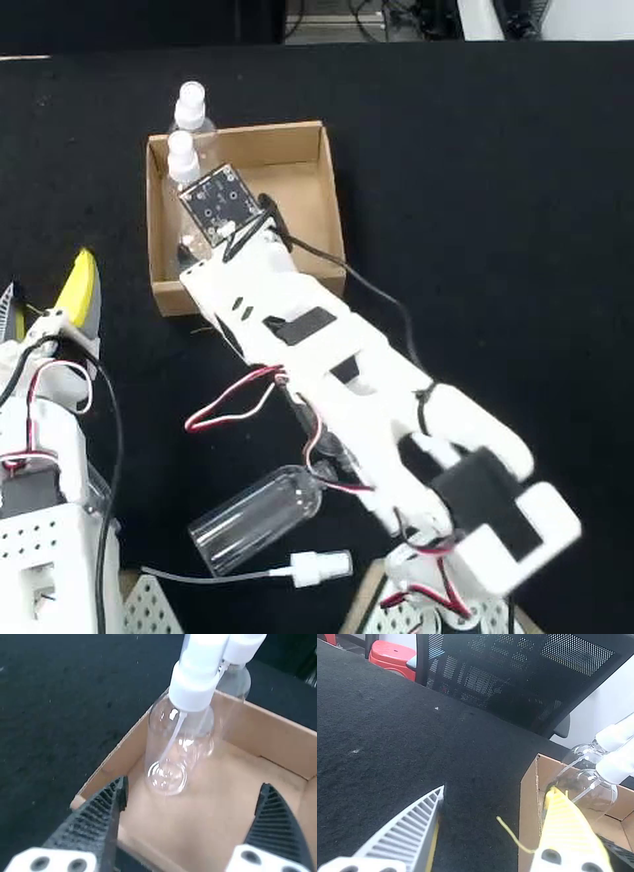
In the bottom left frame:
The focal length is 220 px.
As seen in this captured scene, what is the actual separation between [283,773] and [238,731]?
0.191 ft

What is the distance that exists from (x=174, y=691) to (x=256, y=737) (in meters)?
0.13

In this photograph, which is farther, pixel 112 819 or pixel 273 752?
pixel 273 752

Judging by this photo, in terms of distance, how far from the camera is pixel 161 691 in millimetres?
271

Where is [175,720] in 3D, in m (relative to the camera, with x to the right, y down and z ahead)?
(0.011, -0.017, 0.131)

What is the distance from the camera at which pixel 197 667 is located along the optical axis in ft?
0.33

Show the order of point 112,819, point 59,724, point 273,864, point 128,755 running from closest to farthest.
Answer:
point 273,864, point 112,819, point 128,755, point 59,724

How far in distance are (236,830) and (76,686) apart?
0.758ft

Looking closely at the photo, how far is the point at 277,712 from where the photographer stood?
261 millimetres

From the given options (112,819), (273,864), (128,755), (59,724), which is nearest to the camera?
(273,864)

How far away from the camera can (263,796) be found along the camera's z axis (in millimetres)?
106

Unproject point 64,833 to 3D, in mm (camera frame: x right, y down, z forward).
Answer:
(-35, 32, 87)

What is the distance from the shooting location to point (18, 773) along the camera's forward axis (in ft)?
0.69

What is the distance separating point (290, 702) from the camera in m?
0.27

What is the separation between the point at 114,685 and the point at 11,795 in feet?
0.52

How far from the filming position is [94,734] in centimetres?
23.6

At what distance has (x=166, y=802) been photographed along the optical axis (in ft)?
0.66

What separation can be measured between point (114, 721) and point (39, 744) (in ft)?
0.26

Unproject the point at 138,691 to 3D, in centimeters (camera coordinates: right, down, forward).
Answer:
(-2.1, -7.1, 26.9)

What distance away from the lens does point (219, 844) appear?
18.4 centimetres

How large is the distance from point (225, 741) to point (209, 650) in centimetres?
15.2

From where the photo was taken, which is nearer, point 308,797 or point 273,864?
point 273,864

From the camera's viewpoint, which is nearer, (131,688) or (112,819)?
(112,819)
